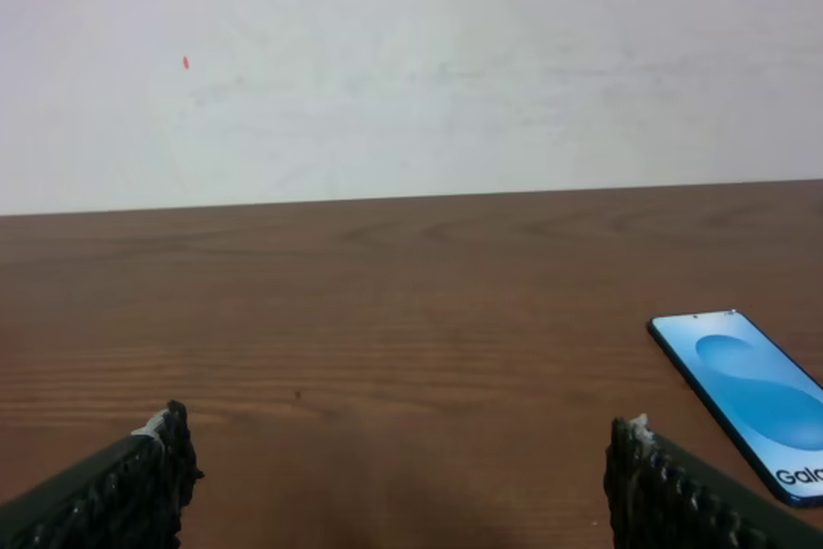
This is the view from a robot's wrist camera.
If you want to line up with the phone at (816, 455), is it a left or a right move? Answer: Right.
how much further does the gripper need to advance to be level with the phone Answer: 130mm.
